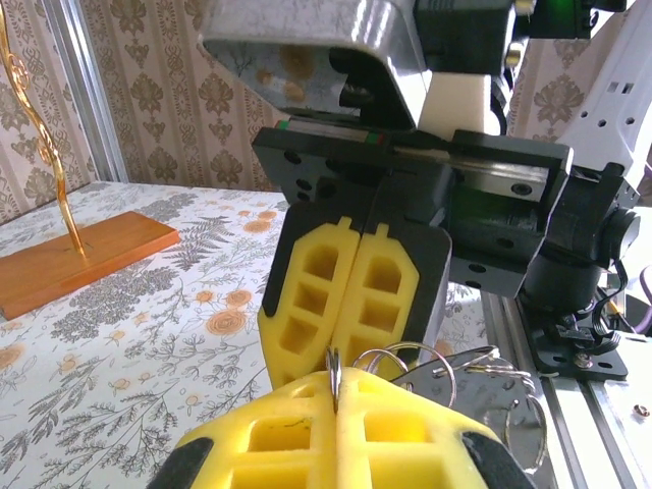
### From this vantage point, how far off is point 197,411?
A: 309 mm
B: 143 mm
A

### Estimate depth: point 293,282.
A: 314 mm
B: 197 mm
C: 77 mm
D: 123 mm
D

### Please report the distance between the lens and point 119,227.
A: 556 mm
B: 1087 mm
A

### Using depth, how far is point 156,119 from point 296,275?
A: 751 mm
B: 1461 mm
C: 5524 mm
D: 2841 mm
A

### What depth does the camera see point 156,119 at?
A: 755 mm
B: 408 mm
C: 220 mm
A

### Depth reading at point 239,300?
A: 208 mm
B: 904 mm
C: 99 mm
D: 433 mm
D

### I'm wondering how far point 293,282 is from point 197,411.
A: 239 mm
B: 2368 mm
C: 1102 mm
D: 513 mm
A

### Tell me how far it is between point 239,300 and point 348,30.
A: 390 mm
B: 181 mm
A

